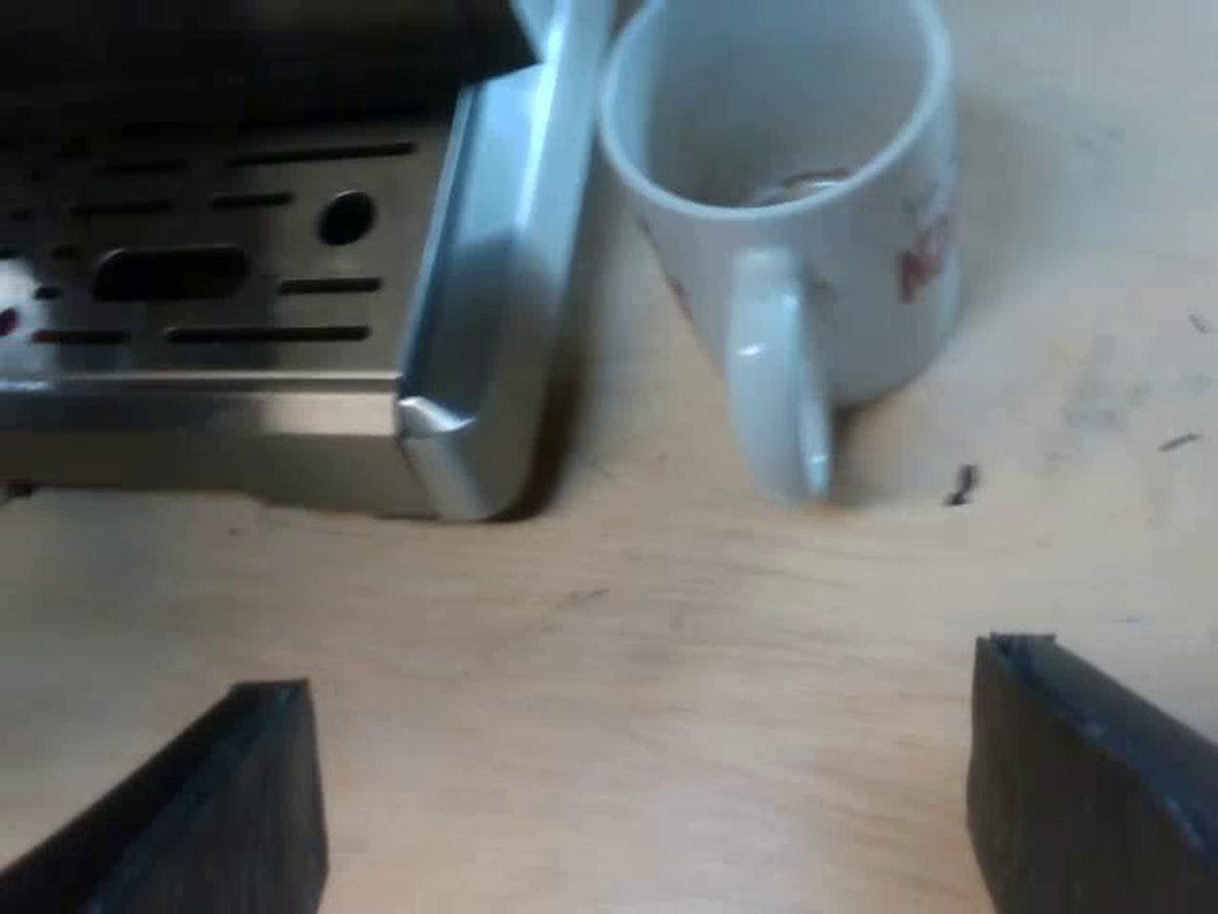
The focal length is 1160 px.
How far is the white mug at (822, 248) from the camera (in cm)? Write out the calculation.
Physical span ≈ 7.9 cm
Edges: (657, 254), (954, 245)
Apparent span = sqrt((954 - 657)^2 + (254 - 245)^2) = 297 px
Distance from the camera = focal length * physical span / apparent span = 1160 * 7.9 / 297 = 30.9 cm
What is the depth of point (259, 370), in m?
0.324
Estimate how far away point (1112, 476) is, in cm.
30.7
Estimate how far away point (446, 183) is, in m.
0.337
